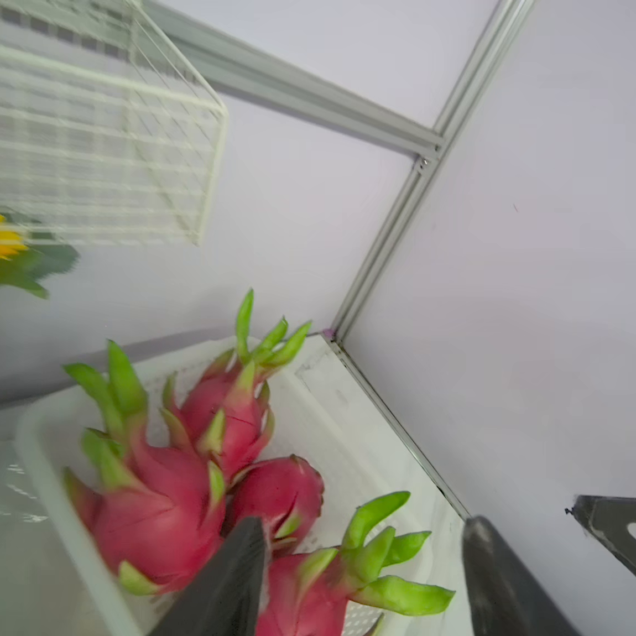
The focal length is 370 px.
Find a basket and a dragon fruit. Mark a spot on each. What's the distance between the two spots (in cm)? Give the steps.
Basket: pixel (55, 420), depth ≈ 33.5 cm
Dragon fruit: pixel (276, 491), depth ≈ 38.4 cm
Gap across the image ≈ 20.4 cm
Depth gap = 38.4 - 33.5 = 4.9 cm
Total distance = sqrt(gap across the image^2 + depth gap^2) = sqrt(20.4^2 + 4.9^2) = 21.0 cm
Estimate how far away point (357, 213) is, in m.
0.606
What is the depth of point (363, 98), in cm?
45.1
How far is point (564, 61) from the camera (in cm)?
47.9
